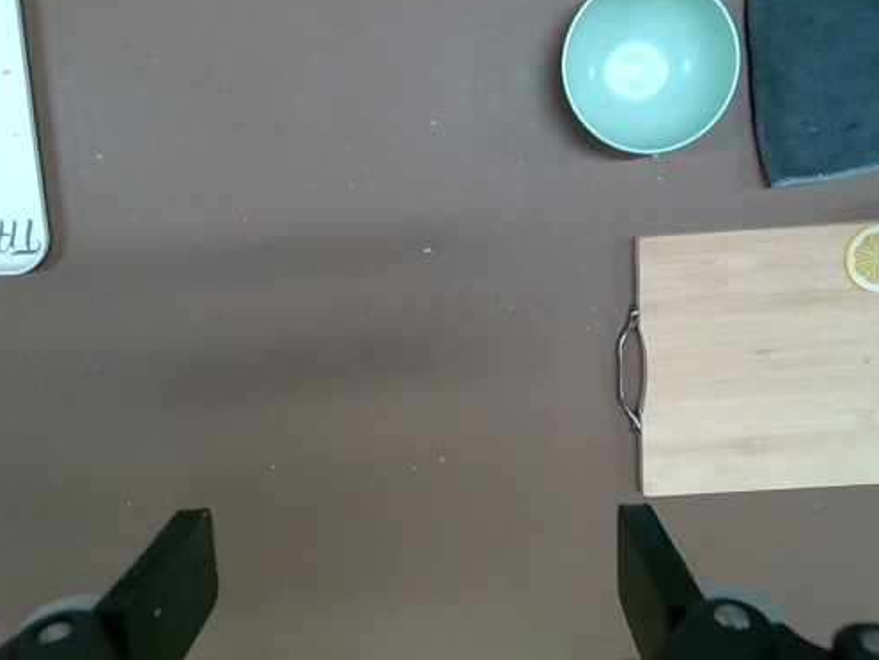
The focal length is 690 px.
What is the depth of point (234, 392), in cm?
61.9
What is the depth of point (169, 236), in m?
0.595
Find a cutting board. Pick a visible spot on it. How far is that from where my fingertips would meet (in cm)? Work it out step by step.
Where the fingertips would meet: at (417, 517), depth: about 16.4 cm
Cutting board: at (780, 369), depth: about 59.8 cm
Forward = object depth - fingertip depth = 59.8 - 16.4 = 43.4 cm
Right of the fingertips: about 28.9 cm
Down from the fingertips: about 3.0 cm
Total distance = sqrt(forward^2 + right^2 + down^2) = sqrt(43.4^2 + 28.9^2 + 3.0^2) = 52.2 cm
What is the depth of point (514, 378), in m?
0.613
